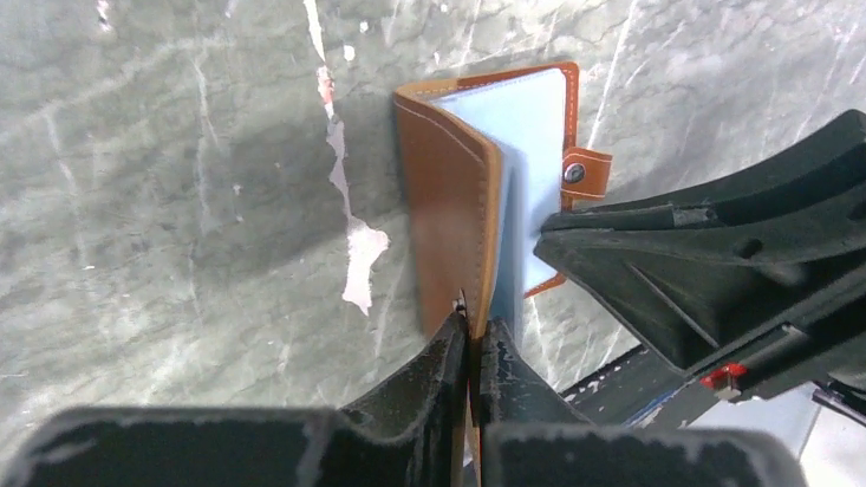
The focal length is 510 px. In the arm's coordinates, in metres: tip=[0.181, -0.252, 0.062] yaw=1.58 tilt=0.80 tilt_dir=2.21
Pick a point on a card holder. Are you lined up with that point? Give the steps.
Card holder: pixel (499, 170)
Spot straight below the gripper: (385, 257)
Gap right in the image ≈ -0.006 m (measured in the arm's xy plane; from this camera angle, the point appears right of the landing spot)
Gap up in the image ≈ 0.049 m
Image right, in the arm's axes = (cos(yaw), sin(yaw)) = (cos(1.58), sin(1.58)) = (-0.009, 1.000)
Image up, in the arm's axes = (-sin(yaw), cos(yaw)) = (-1.000, -0.009)
Move = gap right × image right + gap up × image up = -0.006 × (-0.009, 1.000) + 0.049 × (-1.000, -0.009) = (-0.049, -0.006) m
New position = tip + move = (0.181, -0.252) + (-0.049, -0.006) = (0.132, -0.258) m
Length of the move = √((-0.049)² + (-0.006)²) = 0.049 m
Lined up (within 0.02 m)? 0.049 ≥ 0.02, so no
